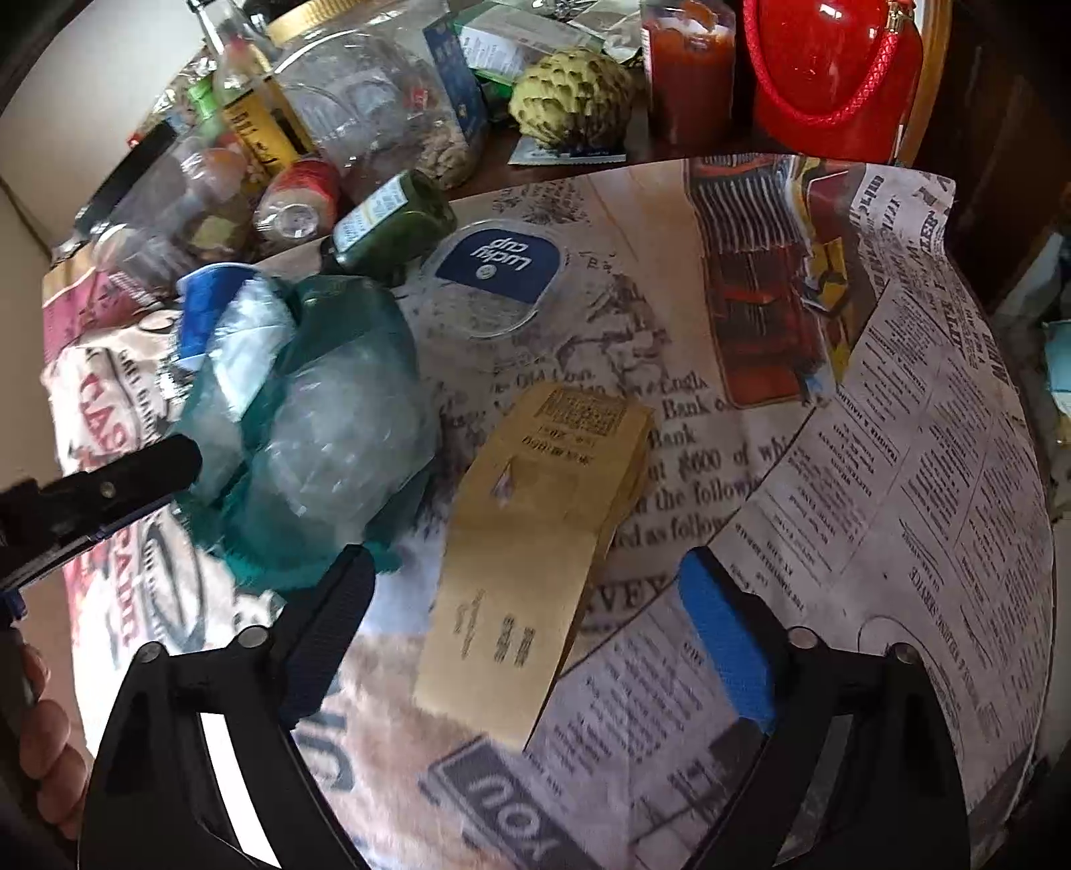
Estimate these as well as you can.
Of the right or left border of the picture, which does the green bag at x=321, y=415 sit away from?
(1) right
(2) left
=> 1
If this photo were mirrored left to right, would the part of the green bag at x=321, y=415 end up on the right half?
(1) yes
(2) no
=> 1
